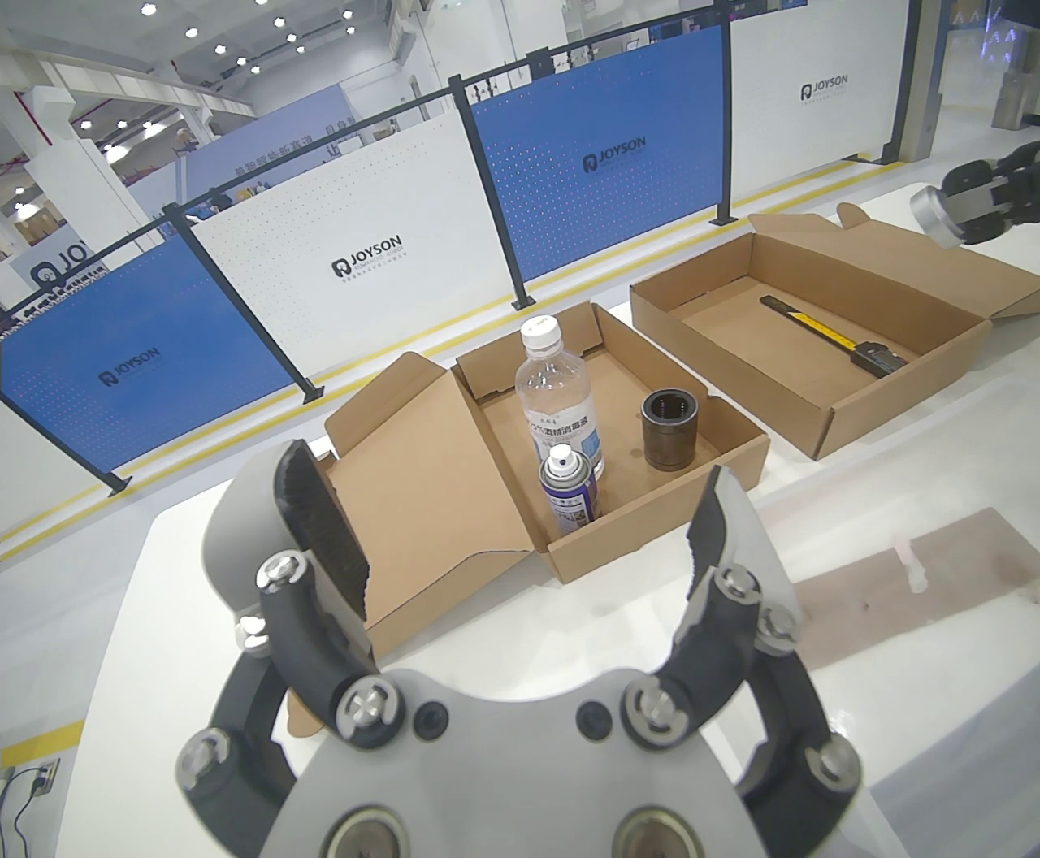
- If you measured the black cylinder with a tape, what would you get along its longest side?
- 8.3 centimeters
- How wide do my fingers need to spread to hold the black cylinder?
- 4.8 centimeters
- Which is closer to the camera if you compare the black cylinder and the blue spray can?
- The blue spray can
- What is the Euclidean distance between the blue spray can at x=569, y=488 and the black cylinder at x=669, y=428?
- 11.9 centimeters
